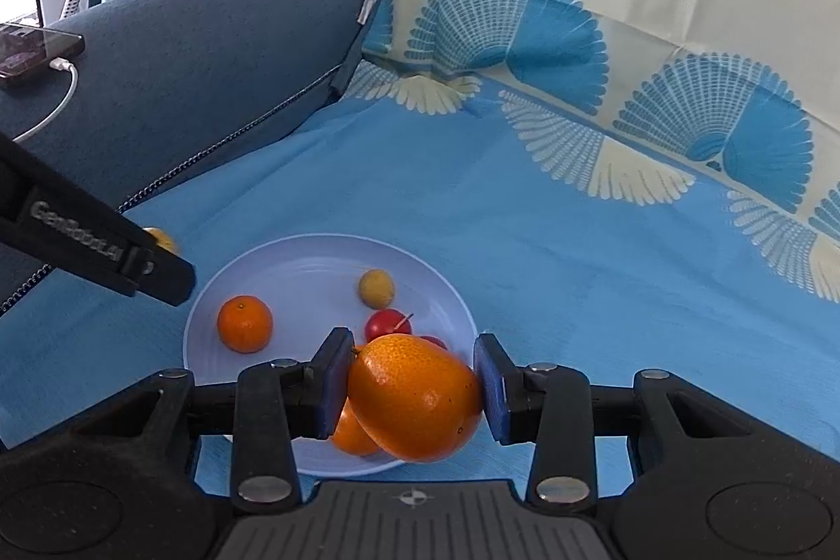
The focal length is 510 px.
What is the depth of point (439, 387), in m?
0.116
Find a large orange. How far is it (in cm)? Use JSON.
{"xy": [413, 400], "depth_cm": 11.4}
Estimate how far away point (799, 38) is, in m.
0.437
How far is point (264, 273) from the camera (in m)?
0.365
